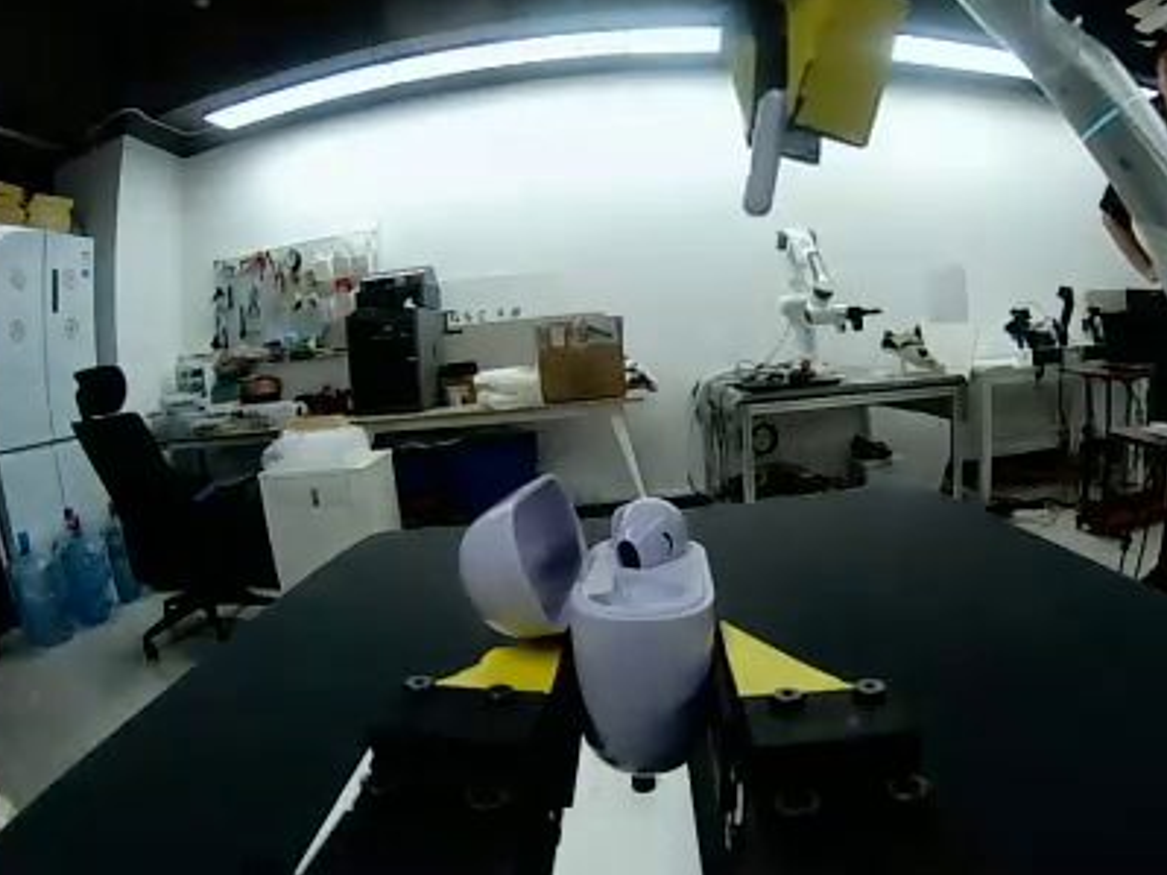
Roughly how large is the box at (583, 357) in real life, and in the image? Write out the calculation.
Actual span ≈ 34.3 cm
Edge pixels: (536, 360), (621, 355)
Span in pixels = √((621 − 536)² + (360 − 355)²) = 85 px
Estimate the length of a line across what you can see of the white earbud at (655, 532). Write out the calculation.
Actual span ≈ 1.4 cm
Edge pixels: (612, 532), (688, 532)
Span in pixels = 688 − 612 = 76 px
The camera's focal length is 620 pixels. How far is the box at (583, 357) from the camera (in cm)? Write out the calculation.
Depth = focal length × actual span / span in pixels = 620 × 34.3 / 85 = 250.2 cm
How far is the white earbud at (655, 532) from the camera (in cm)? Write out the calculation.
Depth = focal length × actual span / span in pixels = 620 × 1.4 / 76 = 11.4 cm
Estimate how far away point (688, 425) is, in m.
3.132
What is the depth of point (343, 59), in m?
2.684
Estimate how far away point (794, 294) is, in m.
2.822
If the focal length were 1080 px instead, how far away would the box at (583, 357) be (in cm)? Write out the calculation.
Depth = focal length × actual span / span in pixels = 1080 × 34.3 / 85 = 435.8 cm
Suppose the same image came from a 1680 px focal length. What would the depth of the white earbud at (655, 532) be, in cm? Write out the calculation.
Depth = focal length × actual span / span in pixels = 1680 × 1.4 / 76 = 30.9 cm
